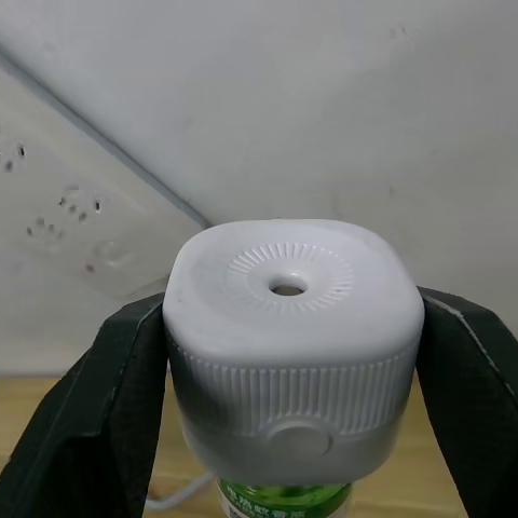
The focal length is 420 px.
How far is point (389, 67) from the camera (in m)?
0.174
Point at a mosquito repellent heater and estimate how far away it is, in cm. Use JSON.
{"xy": [292, 315], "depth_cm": 8.1}
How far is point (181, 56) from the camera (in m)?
0.194
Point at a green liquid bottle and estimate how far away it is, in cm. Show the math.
Pixel: (241, 501)
Endpoints: (221, 498), (348, 502)
Size in the image = √((348 − 221)² + (502 − 498)²) = 127 px
Physical size ≈ 3.1 cm
Depth = focal length × physical size ÷ size in the image = 420 × 3.1 ÷ 127 = 10.3 cm
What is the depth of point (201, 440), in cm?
8.6
